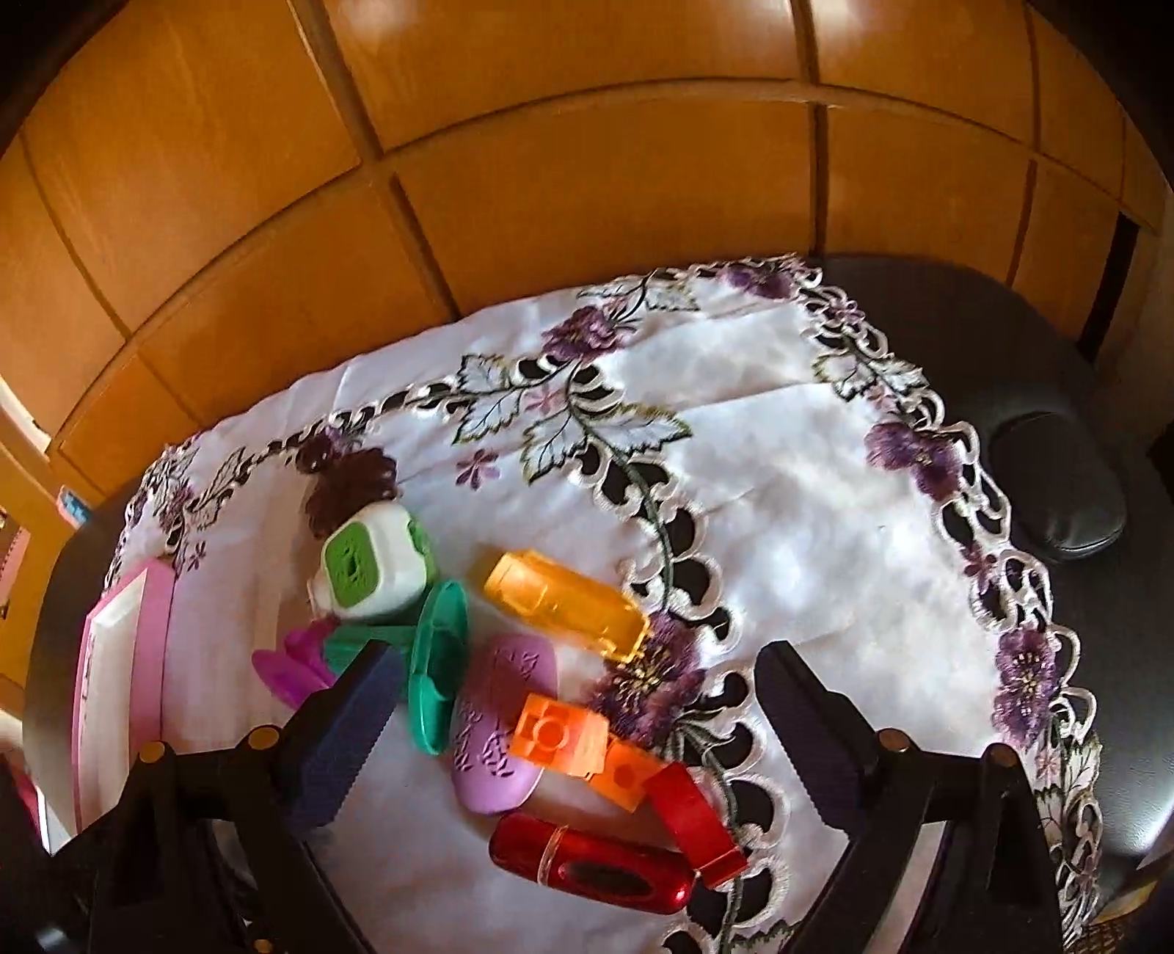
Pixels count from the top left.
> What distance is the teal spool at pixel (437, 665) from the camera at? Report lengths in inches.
~6.6in
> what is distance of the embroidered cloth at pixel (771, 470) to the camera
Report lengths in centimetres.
~21.2cm
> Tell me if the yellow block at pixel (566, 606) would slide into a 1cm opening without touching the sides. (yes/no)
No
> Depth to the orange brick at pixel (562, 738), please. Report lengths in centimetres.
~11.5cm
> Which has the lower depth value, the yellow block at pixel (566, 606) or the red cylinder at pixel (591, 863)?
The red cylinder
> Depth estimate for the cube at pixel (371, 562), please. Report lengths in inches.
~7.2in
